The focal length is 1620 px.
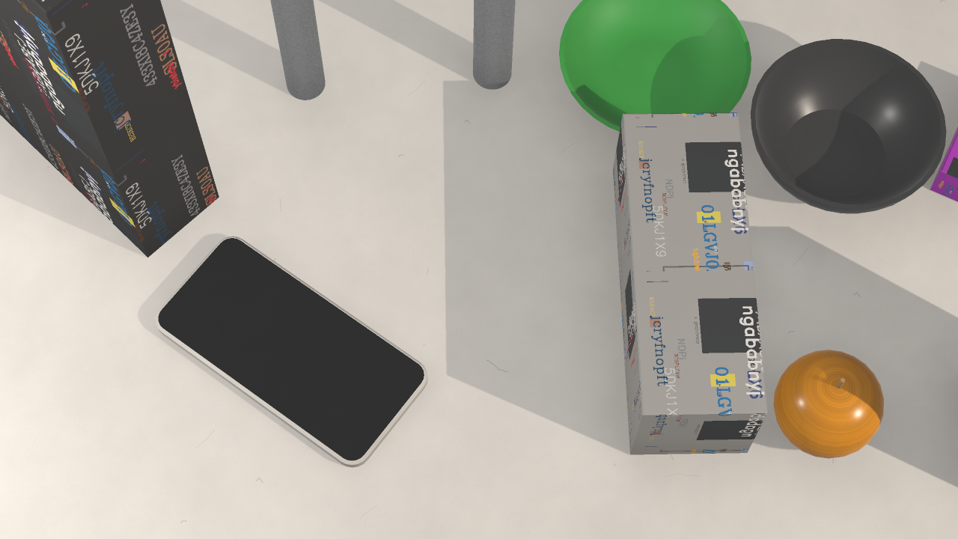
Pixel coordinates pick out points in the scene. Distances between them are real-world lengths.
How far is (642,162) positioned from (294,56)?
227 mm

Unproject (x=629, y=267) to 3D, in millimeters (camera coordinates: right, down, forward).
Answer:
(87, -1, 939)

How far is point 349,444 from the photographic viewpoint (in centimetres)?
94.4

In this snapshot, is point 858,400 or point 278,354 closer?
point 858,400

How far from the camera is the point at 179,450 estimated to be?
3.117 ft

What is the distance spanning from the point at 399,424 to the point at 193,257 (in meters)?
0.169

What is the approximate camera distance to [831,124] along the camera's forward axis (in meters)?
1.041

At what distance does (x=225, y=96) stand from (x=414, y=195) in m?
0.142

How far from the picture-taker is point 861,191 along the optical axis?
1020 mm

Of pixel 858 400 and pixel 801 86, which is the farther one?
pixel 801 86

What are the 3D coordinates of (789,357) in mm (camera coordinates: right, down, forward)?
(188, 53, 978)

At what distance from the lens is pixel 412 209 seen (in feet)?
3.336

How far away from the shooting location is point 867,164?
1029mm

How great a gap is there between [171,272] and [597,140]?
282 millimetres

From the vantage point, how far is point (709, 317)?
911 mm

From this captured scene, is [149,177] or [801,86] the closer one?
[149,177]

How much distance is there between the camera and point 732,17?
1.048 meters
